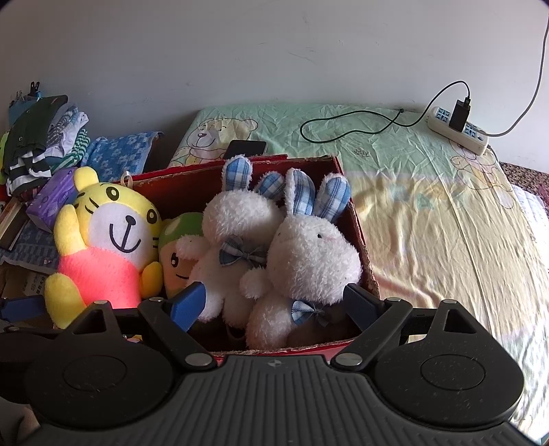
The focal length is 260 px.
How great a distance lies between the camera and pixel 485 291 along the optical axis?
27.6 centimetres

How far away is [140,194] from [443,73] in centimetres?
69.0

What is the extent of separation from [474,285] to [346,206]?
0.26 m

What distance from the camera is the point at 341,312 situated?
0.20 meters

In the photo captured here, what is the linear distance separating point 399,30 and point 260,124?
0.39 meters

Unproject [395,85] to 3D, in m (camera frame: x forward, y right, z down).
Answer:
(0.512, 0.292, -0.336)

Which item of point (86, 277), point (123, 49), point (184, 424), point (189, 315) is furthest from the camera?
point (123, 49)

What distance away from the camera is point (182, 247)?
210 millimetres

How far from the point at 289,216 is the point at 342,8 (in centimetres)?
49.4

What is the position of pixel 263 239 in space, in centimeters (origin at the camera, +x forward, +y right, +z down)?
(20.8, -1.1, 1.4)

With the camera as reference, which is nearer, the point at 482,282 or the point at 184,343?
the point at 184,343

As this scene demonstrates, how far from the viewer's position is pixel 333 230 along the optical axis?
19.5cm

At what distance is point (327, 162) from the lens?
259 mm

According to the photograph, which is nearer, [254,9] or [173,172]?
[173,172]

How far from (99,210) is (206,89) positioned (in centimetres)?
48.7

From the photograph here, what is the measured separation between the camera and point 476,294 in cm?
27.7

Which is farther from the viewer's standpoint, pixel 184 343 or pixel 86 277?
pixel 86 277

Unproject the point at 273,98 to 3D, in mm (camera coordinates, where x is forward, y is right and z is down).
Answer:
(578, -7, -306)

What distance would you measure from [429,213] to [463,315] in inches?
13.87

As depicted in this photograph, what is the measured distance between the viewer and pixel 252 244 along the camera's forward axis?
20.6 centimetres

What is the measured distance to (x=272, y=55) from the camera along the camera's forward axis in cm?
48.7

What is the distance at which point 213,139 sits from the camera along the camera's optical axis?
1.656ft

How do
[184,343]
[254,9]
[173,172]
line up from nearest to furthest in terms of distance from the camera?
1. [184,343]
2. [173,172]
3. [254,9]
